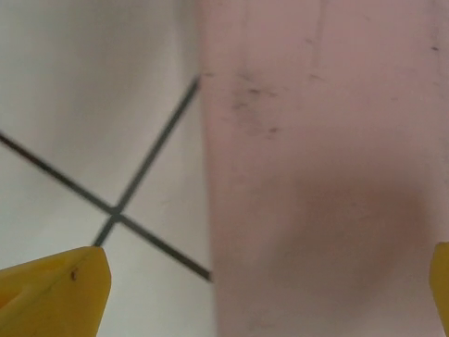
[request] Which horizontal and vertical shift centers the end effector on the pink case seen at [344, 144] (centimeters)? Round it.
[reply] Right: 3 cm; up: 1 cm.
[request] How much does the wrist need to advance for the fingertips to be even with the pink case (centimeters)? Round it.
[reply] Approximately 4 cm.
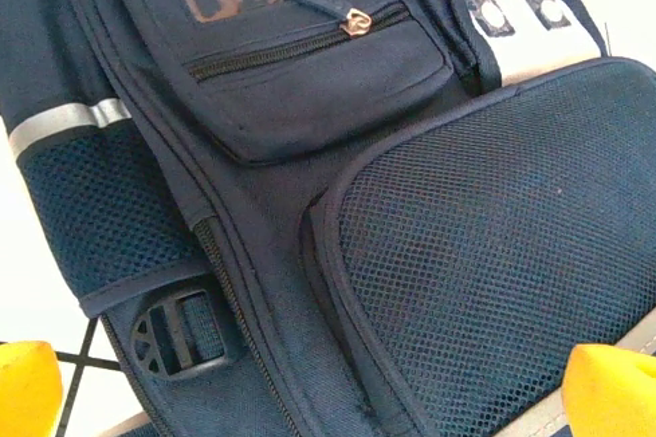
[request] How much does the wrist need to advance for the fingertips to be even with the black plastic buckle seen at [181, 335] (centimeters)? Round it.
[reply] Approximately 9 cm.
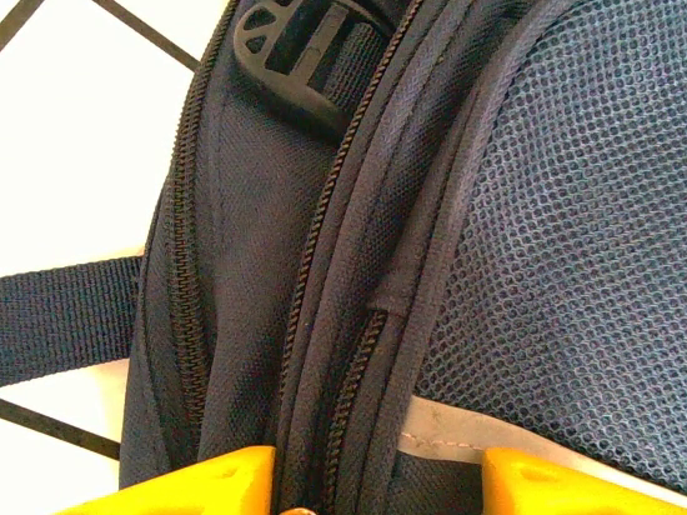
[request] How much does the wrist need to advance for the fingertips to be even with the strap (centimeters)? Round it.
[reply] Approximately 3 cm.
